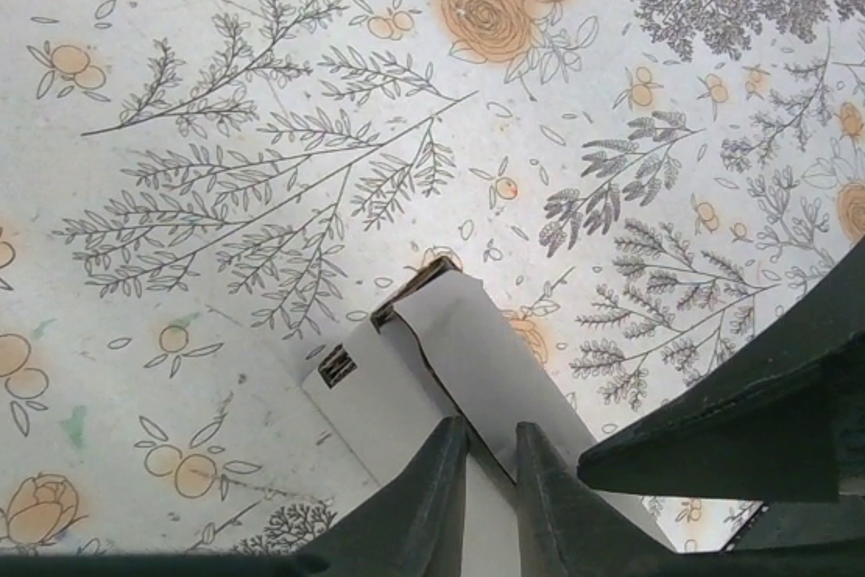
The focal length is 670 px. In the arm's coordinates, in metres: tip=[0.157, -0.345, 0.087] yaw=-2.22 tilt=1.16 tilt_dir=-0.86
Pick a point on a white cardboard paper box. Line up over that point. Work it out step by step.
White cardboard paper box: pixel (434, 361)
Where the gripper would land: (492, 436)
Offset right in the picture: about -0.014 m
Offset up in the picture: about 0.016 m
Picture right, in the arm's axes = (cos(yaw), sin(yaw)) = (cos(-2.22), sin(-2.22)) = (-0.605, -0.797)
Picture up, in the arm's axes = (-sin(yaw), cos(yaw)) = (0.797, -0.605)
Move = offset right * picture right + offset up * picture up = -0.014 * (-0.605, -0.797) + 0.016 * (0.797, -0.605) = (0.021, 0.001) m
Goal = tip + move = (0.157, -0.345) + (0.021, 0.001) = (0.178, -0.344) m
Distance to move = sqrt(0.021^2 + 0.001^2) = 0.021 m
Already lined up (within 0.02 m)? 0.021 >= 0.02, so no
